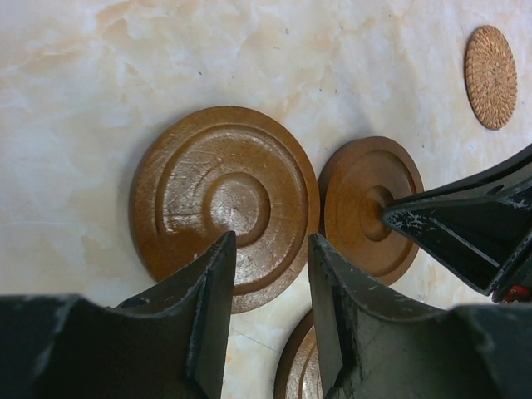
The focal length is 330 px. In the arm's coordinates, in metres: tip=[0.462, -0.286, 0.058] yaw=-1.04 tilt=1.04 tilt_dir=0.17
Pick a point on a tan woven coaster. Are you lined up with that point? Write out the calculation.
Tan woven coaster: at (490, 76)
Where the gripper would land, going straight down: (243, 239)
Offset right in the picture: about 0.285 m
Offset up in the picture: about 0.160 m
Picture right, in the arm's axes = (cos(yaw), sin(yaw)) = (cos(-1.04), sin(-1.04)) = (0.506, -0.862)
Picture up, in the arm's axes = (-sin(yaw), cos(yaw)) = (0.862, 0.506)
Move = offset right * picture right + offset up * picture up = 0.285 * (0.506, -0.862) + 0.160 * (0.862, 0.506) = (0.282, -0.165) m
Goal = tip + move = (0.462, -0.286) + (0.282, -0.165) = (0.744, -0.451) m
Distance to move = sqrt(0.282^2 + (-0.165)^2) = 0.327 m
Lined up (within 0.02 m)? 0.327 >= 0.02, so no
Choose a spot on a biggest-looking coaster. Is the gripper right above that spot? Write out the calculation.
Biggest-looking coaster: at (224, 204)
Where the gripper would land, going straight down: (243, 239)
Offset right in the picture: about -0.012 m
Offset up in the picture: about 0.019 m
Picture right, in the arm's axes = (cos(yaw), sin(yaw)) = (cos(-1.04), sin(-1.04)) = (0.506, -0.862)
Picture up, in the arm's axes = (-sin(yaw), cos(yaw)) = (0.862, 0.506)
Move = offset right * picture right + offset up * picture up = -0.012 * (0.506, -0.862) + 0.019 * (0.862, 0.506) = (0.010, 0.020) m
Goal = tip + move = (0.462, -0.286) + (0.010, 0.020) = (0.472, -0.266) m
Distance to move = sqrt(0.010^2 + 0.020^2) = 0.022 m
Lined up (within 0.02 m)? 0.022 >= 0.02, so no
